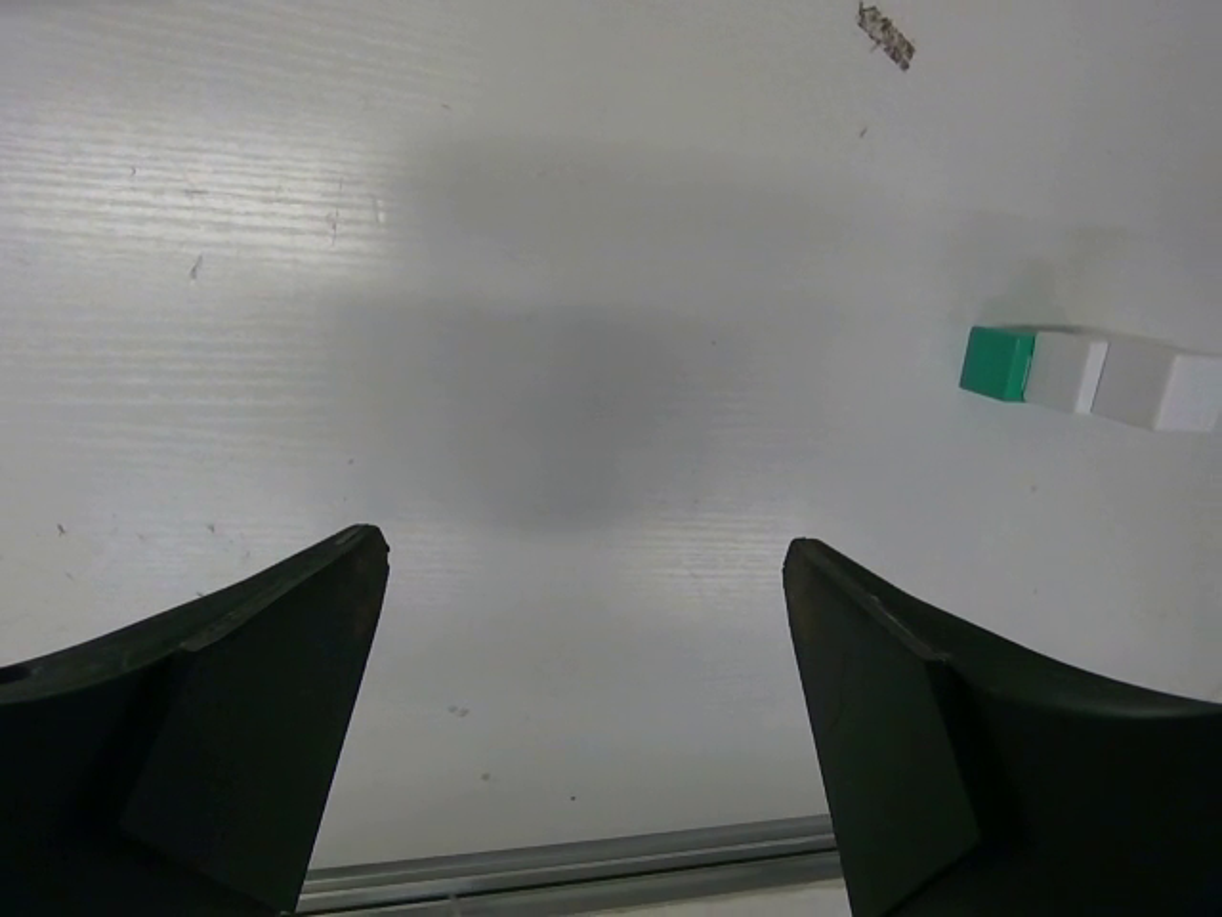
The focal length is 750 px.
What would you say the width of the green cube @ (999, 352) is? No need to be exact.
About 28 mm
Does the white cube @ (1066, 362) surpass 50 mm in width?
Nope
